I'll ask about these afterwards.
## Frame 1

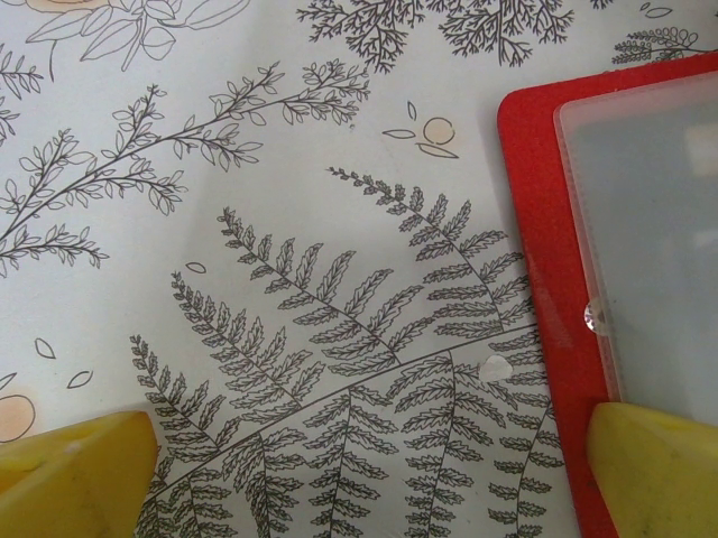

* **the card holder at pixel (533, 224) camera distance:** 9.8 centimeters
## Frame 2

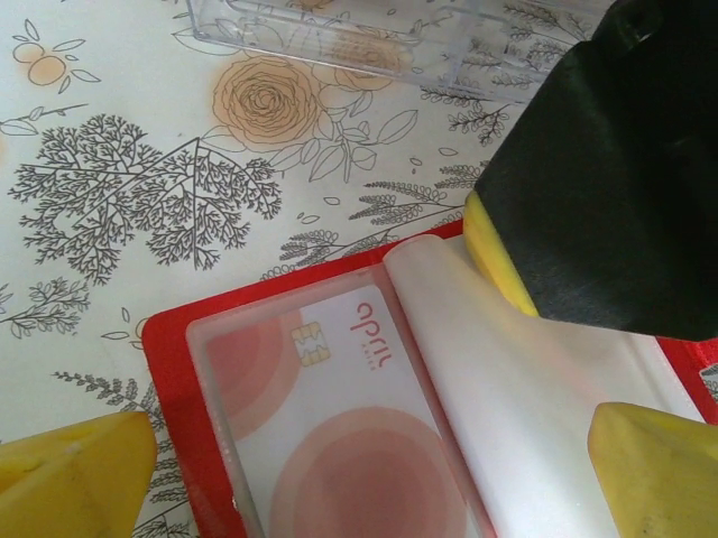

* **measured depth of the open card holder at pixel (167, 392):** 12.0 centimeters
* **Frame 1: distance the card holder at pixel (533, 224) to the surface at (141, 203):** 9.6 centimeters
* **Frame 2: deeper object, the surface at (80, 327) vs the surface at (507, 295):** The surface at (80, 327)
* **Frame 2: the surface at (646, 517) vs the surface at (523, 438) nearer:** The surface at (646, 517)
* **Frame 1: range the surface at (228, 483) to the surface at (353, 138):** 8.7 centimeters
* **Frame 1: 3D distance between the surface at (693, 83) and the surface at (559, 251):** 5.0 centimeters
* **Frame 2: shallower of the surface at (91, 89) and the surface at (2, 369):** The surface at (2, 369)
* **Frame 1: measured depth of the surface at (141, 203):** 11.0 centimeters
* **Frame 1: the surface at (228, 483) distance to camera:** 9.9 centimeters
